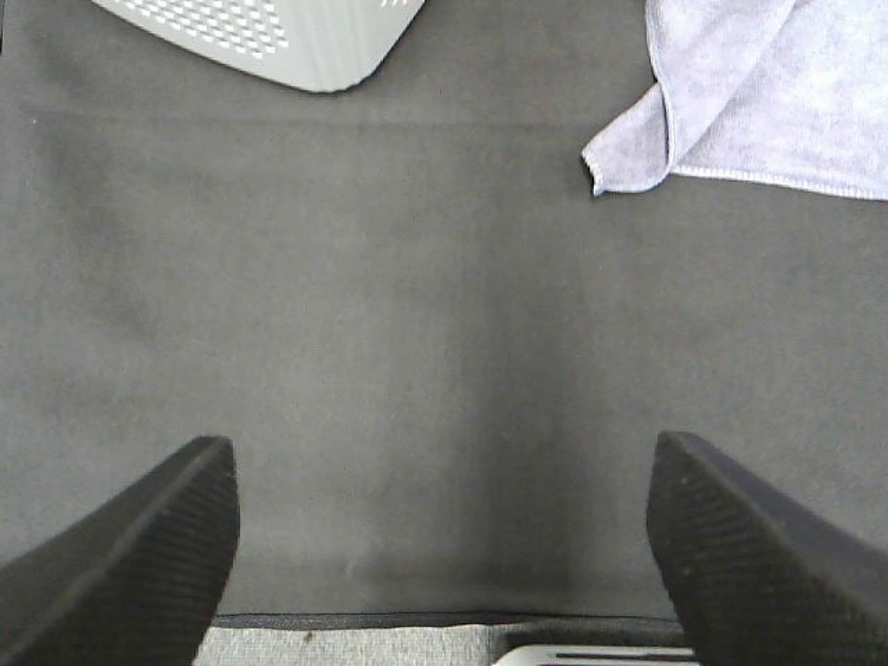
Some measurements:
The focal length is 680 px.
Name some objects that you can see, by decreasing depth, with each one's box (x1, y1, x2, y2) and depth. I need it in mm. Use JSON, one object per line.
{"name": "gray cloth", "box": [583, 0, 888, 200], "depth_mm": 424}
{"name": "gray cloth", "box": [0, 0, 888, 616], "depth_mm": 381}
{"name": "white plastic basket", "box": [93, 0, 425, 92], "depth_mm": 367}

